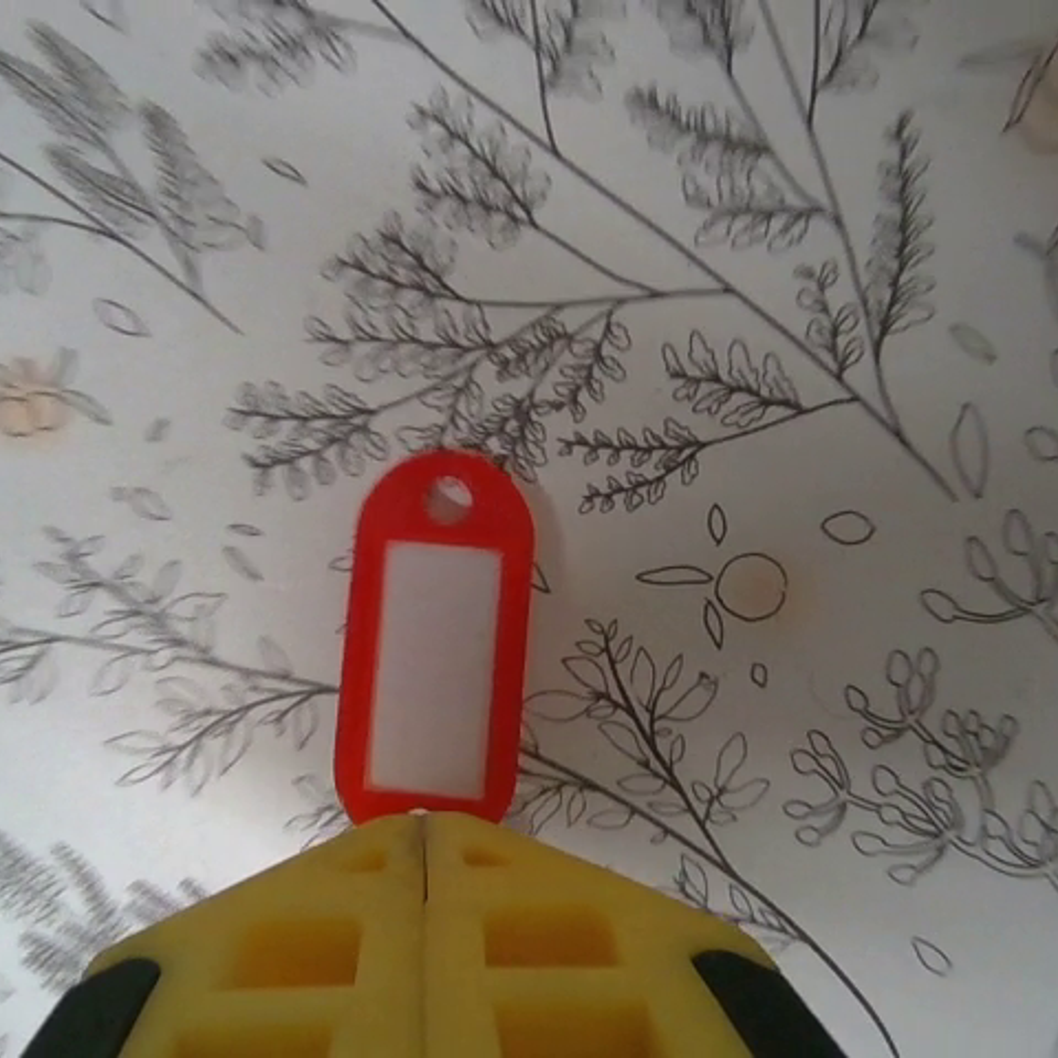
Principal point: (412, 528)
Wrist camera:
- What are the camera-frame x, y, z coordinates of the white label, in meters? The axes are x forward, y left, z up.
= (0.109, -0.002, -0.028)
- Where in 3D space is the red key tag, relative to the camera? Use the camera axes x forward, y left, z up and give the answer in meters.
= (0.108, -0.004, -0.004)
